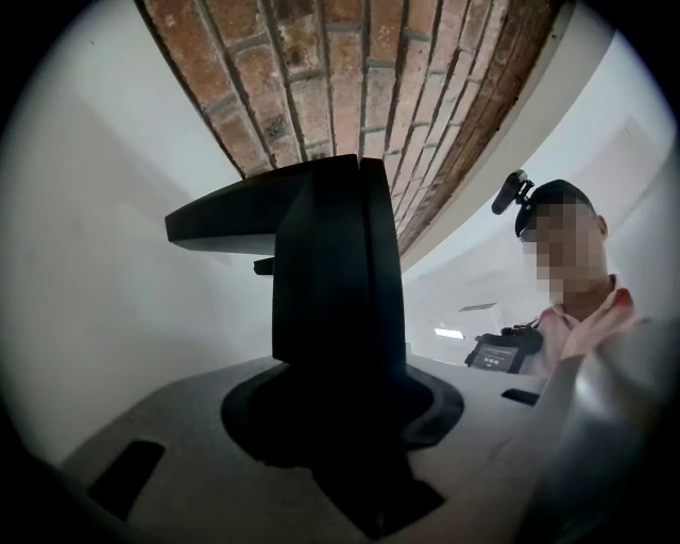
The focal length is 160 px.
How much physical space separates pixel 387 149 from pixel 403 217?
1.305 ft

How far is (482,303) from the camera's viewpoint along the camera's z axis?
2.25 m

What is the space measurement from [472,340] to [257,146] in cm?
389.6

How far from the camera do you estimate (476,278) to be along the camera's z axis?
226.5cm

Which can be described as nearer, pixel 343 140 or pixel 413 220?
pixel 343 140

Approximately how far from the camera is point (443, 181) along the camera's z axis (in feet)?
1.57

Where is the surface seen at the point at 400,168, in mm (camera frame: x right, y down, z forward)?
(159, -272, 368)

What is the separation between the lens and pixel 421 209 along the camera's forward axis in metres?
0.64

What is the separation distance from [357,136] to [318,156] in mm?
84

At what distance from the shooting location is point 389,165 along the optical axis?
1.136 feet

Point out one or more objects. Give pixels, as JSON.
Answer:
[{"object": "telephone", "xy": [335, 275]}]

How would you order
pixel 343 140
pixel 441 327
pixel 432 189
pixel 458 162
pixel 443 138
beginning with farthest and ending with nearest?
pixel 441 327, pixel 432 189, pixel 458 162, pixel 443 138, pixel 343 140

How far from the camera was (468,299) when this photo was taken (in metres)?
2.58

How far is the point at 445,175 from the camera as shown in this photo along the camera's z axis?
0.45m

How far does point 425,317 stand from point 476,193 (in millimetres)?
4502

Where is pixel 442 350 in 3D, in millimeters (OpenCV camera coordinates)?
(2782, 2139, 3669)

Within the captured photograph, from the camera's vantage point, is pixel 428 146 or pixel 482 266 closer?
pixel 428 146

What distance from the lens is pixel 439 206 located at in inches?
26.12
